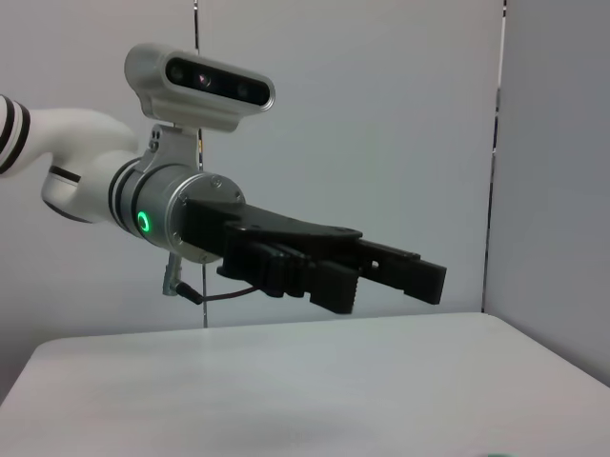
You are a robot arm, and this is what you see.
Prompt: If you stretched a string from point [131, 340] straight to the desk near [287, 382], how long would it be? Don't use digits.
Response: Twenty-two centimetres

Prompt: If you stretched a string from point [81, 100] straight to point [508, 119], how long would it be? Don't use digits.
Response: Fifty-four centimetres

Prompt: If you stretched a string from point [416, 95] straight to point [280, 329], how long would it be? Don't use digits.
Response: Thirty-six centimetres

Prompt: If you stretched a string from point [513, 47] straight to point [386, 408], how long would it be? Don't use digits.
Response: Fifty centimetres

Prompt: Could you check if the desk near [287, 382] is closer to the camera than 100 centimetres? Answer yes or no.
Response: Yes

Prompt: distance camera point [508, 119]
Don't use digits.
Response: Seventy-eight centimetres

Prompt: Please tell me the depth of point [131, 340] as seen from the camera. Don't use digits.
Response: Seventy-one centimetres

